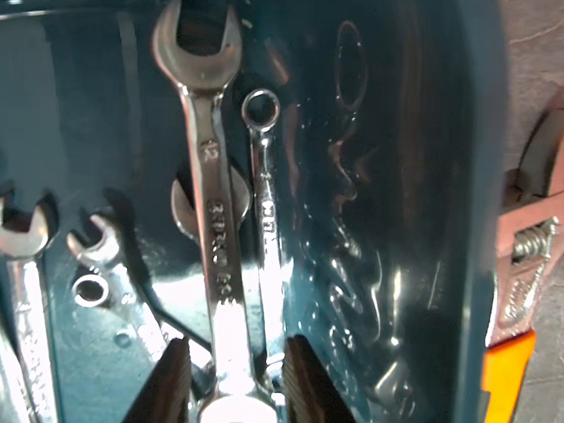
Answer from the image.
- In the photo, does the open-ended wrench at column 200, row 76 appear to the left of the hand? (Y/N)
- Y
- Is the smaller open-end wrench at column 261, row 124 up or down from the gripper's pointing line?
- up
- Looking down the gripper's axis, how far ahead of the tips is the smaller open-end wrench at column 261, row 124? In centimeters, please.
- 3.7 cm
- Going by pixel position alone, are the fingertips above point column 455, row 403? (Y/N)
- Y
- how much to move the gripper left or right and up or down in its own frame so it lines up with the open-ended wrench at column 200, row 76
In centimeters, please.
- 1.1 cm left, then 6.8 cm up
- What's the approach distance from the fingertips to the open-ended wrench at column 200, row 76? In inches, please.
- 1.3 in
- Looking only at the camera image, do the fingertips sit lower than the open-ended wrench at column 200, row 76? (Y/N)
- Y
